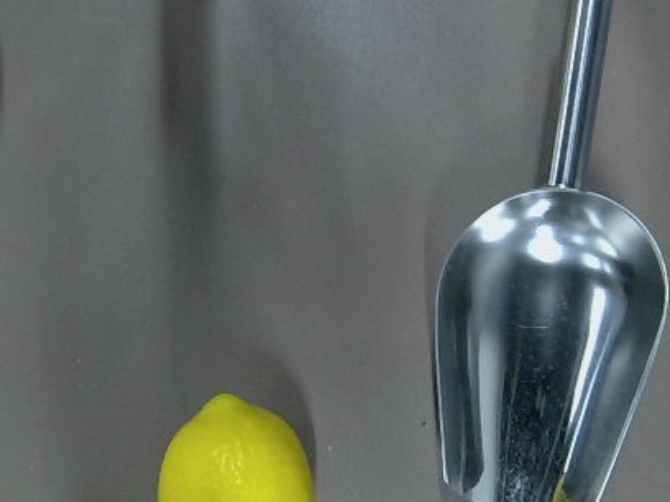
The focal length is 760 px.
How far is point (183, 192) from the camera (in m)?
0.362
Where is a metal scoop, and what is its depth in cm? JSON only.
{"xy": [552, 284], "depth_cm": 32.5}
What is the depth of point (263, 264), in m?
0.360
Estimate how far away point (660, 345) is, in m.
0.357
